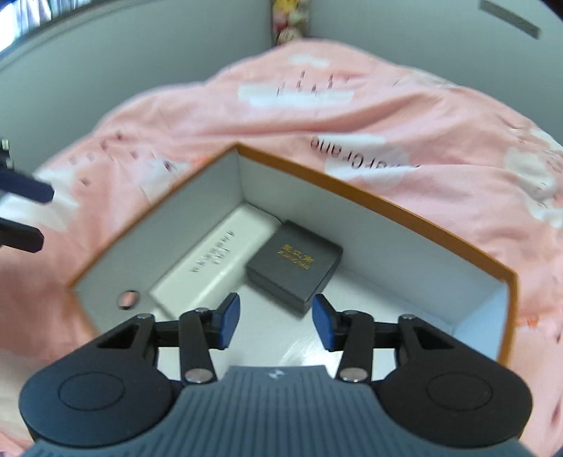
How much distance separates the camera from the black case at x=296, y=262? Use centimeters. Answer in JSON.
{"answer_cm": 26.6}
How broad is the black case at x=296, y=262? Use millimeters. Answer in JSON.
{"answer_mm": 76}
